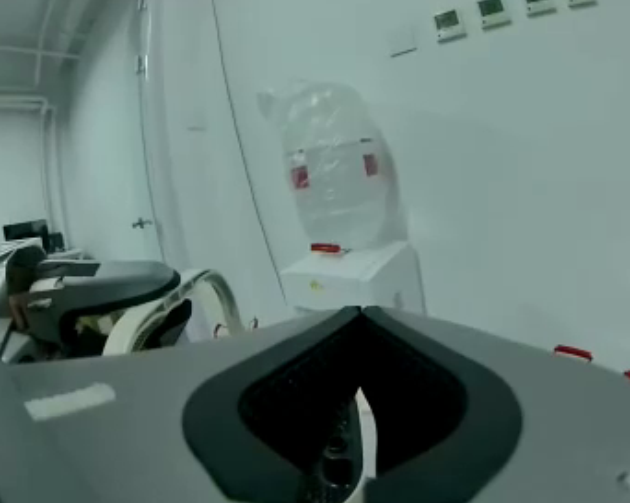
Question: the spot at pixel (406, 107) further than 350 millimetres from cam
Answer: yes

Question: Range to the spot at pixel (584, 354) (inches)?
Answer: approx. 22.6 inches

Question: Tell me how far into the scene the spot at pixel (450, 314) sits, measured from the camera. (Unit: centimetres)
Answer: approx. 80.7 centimetres

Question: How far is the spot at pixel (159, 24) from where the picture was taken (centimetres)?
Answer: approx. 95.0 centimetres

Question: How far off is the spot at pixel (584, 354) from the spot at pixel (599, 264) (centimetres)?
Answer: approx. 27.8 centimetres

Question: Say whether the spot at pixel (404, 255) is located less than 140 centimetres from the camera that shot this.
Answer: yes

